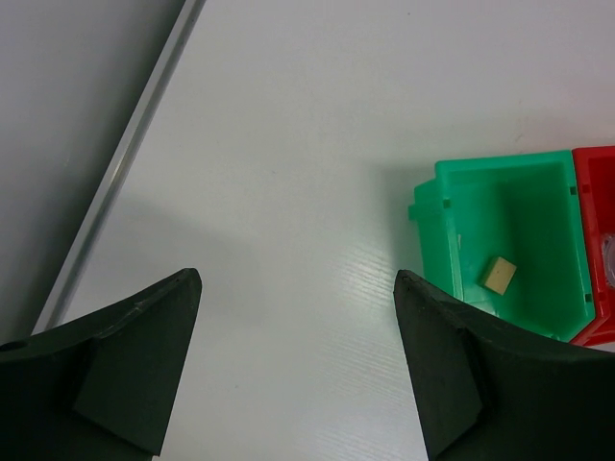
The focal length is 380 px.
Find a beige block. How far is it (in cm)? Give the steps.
Location: (498, 274)
Opposite edges: (492, 289), (505, 259)
Size in pixels = √((505 - 492)² + (289 - 259)²) = 33 px
Real size ≈ 3.1 cm
Distance from the camera = focal length × real size / size in pixels = 380 × 3.1 / 33 = 35.7 cm
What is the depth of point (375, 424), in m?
0.350
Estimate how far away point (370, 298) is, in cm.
35.7
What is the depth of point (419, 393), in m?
0.117
